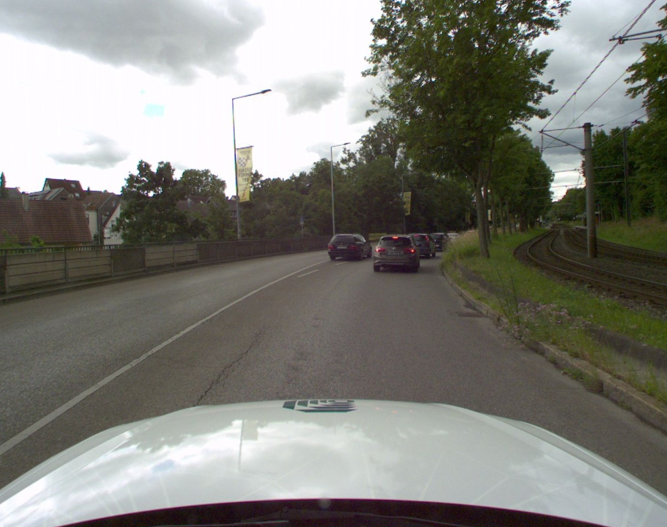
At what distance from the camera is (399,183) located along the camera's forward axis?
72.3m

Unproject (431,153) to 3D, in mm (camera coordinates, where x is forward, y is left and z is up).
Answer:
(18135, -4039, 4535)

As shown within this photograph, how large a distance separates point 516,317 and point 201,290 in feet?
27.1

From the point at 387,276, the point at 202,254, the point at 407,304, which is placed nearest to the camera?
the point at 407,304

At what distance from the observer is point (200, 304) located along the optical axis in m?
9.68

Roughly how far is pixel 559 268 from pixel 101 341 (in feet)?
56.6

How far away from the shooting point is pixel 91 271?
13.0 metres

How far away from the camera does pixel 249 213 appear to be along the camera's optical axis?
45767mm

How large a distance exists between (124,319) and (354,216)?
54445mm

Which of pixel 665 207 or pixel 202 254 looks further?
pixel 665 207

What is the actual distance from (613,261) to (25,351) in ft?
71.0

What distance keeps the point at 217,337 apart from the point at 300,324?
145 centimetres

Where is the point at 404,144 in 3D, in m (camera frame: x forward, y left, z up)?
(17.65, -2.87, 4.79)

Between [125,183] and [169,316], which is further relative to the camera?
[125,183]

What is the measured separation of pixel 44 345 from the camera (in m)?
5.91

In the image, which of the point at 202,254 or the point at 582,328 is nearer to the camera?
the point at 582,328

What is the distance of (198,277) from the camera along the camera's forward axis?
15337 millimetres

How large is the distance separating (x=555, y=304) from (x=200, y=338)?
212 inches

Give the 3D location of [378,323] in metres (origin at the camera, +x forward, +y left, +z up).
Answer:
(7.83, -0.76, -1.01)

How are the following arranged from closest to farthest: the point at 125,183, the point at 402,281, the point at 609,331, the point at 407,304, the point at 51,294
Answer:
the point at 609,331
the point at 407,304
the point at 51,294
the point at 402,281
the point at 125,183

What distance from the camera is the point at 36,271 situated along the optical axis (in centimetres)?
1075

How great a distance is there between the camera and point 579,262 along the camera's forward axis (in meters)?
19.9

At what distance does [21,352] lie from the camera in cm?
560
